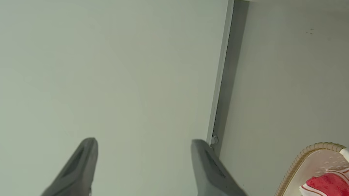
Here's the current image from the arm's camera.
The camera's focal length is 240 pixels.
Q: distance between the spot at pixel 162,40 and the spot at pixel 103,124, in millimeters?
Around 335 mm.
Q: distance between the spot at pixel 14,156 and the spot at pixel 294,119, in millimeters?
Around 855 mm.
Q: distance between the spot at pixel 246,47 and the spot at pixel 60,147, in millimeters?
Around 698 mm.
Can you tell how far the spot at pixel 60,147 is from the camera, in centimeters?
76 cm.
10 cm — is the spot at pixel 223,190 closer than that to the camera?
Yes.
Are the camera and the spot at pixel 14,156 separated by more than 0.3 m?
Yes.
